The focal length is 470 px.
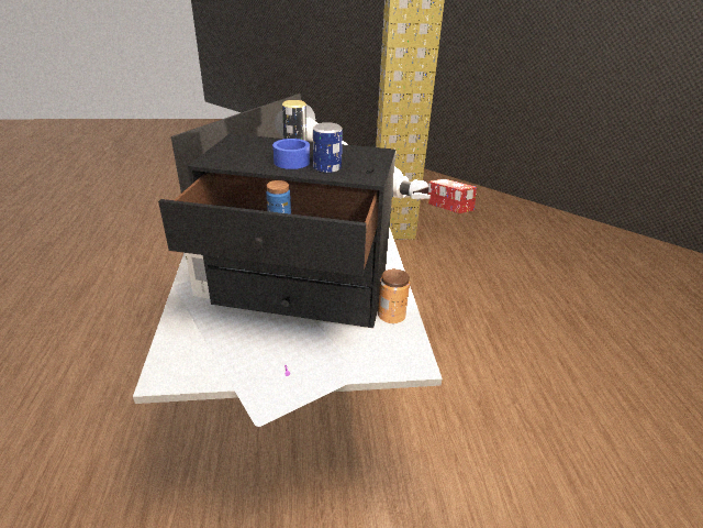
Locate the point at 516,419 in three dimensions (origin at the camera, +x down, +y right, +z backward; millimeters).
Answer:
(674, 717, -2059)

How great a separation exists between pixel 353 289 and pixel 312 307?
0.476ft

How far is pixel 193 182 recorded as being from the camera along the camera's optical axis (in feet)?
4.099

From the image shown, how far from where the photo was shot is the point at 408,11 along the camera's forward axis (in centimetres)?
253.0

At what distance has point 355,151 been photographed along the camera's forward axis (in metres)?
1.356

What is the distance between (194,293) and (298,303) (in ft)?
1.167

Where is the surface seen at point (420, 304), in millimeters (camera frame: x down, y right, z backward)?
(229, 393, -2715)

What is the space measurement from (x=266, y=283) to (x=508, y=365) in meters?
1.461

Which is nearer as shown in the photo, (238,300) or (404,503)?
(238,300)

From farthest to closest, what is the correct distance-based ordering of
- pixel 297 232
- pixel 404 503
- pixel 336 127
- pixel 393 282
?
pixel 404 503, pixel 393 282, pixel 336 127, pixel 297 232

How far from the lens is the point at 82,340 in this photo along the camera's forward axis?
7.832ft

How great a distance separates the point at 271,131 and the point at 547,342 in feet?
5.751

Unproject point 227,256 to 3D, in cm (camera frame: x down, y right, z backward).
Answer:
(-1.7, -29.5, -113.4)

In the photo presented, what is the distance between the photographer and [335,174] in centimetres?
121.3

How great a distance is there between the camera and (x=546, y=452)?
1.926m

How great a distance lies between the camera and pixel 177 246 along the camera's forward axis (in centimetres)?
114.7

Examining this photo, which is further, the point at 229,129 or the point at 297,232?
the point at 229,129

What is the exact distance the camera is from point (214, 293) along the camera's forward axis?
1.432 m

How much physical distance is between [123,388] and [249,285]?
1.155m

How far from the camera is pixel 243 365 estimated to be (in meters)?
1.265

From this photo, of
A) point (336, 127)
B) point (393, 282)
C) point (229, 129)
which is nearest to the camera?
point (336, 127)

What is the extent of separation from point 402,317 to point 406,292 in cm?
9.1
